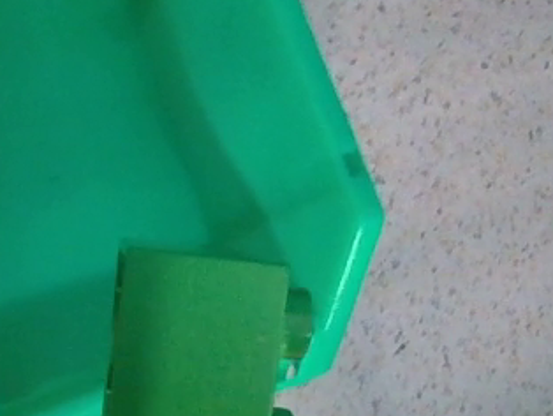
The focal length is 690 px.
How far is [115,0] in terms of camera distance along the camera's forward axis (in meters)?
0.253

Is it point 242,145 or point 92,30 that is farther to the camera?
point 92,30

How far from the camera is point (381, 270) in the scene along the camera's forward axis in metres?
0.286

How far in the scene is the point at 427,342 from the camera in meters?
0.288

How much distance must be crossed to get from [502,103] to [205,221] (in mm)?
171

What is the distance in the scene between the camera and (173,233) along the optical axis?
0.241 metres

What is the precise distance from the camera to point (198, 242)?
0.802 feet

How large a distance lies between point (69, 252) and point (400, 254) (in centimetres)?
13.9

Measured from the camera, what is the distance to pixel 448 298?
0.980 ft

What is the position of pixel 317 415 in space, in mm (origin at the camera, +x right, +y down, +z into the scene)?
(15, 77, 254)

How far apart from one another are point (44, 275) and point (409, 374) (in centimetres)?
15.0

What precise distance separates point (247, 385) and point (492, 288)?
253 mm

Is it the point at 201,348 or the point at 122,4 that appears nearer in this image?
the point at 201,348

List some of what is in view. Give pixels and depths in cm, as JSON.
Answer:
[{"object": "green container", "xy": [118, 94], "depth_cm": 24.6}]

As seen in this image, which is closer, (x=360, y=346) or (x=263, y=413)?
(x=263, y=413)

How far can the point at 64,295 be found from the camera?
21.6cm

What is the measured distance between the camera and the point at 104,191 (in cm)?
23.4

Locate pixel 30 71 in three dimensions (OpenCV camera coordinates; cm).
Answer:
(-8.4, -4.7, 23.2)
